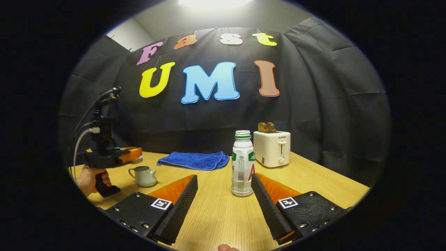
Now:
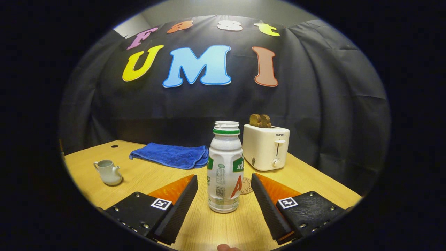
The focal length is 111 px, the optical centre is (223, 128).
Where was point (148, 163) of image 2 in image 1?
[175, 168]
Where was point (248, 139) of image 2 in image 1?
[258, 143]
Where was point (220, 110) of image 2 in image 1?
[232, 121]
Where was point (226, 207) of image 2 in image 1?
[245, 190]
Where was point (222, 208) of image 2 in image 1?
[242, 191]
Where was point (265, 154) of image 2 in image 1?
[272, 153]
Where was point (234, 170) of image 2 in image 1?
[249, 159]
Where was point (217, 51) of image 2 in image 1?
[224, 68]
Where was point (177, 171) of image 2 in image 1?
[202, 172]
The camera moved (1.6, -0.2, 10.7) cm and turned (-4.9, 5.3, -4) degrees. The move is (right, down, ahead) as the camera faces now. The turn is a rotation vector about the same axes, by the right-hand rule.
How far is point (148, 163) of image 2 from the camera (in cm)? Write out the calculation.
In image 1: (175, 168)
Lens distortion: too large to triangulate
Depth by eye ≈ 35.1 cm
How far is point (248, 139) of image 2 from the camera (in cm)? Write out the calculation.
In image 1: (258, 143)
Lens distortion: small
With the camera's turn undone = (258, 143) rotated by (4.9, -5.3, 4) degrees = (246, 135)
Parallax in y = 135 - 139 = -4 px, too small to triangulate
Depth by eye ≈ 42.8 cm
